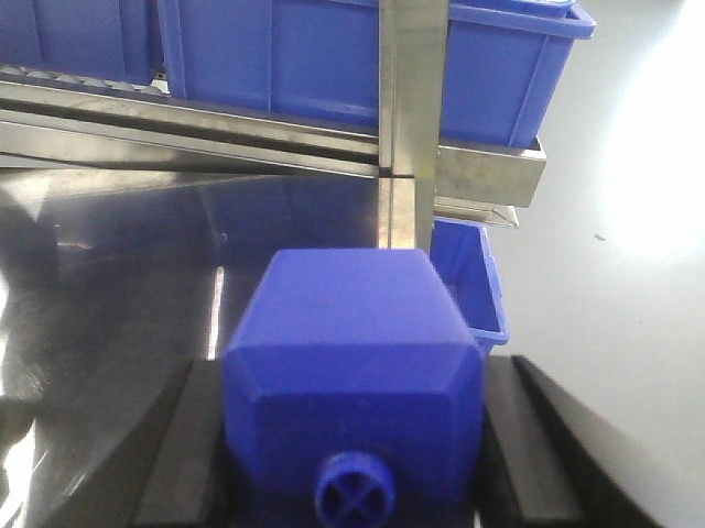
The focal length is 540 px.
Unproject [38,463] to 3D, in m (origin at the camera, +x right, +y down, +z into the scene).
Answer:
(-0.192, 0.133, 0.336)

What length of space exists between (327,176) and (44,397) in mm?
358

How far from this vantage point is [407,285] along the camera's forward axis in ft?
0.321

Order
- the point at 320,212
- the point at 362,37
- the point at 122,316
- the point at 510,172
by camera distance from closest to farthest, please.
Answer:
1. the point at 122,316
2. the point at 320,212
3. the point at 362,37
4. the point at 510,172

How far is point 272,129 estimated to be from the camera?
64.9 centimetres

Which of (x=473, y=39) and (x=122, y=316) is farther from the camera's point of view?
(x=473, y=39)

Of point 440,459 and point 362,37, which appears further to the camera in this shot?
point 362,37

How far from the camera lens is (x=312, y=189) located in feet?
1.963

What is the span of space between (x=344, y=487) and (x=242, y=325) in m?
0.029

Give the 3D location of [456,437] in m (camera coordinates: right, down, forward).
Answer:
(0.015, 0.027, 0.077)

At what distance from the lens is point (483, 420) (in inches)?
3.41

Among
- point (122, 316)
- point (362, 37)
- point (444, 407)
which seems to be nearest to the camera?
point (444, 407)

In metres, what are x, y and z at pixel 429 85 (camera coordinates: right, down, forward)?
(0.081, -0.171, 0.578)

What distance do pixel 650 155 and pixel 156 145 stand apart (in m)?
2.376

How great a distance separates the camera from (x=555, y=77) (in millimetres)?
631

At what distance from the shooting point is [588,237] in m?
1.938

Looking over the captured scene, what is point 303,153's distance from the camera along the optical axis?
0.654 metres

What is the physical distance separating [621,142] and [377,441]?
2.779 metres

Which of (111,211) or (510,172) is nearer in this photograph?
(111,211)

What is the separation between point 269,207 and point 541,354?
114.8 centimetres

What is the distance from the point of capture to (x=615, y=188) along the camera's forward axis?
219.6 centimetres

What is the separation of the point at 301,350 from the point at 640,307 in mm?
1805

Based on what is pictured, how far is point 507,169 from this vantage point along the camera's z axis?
66.8 centimetres
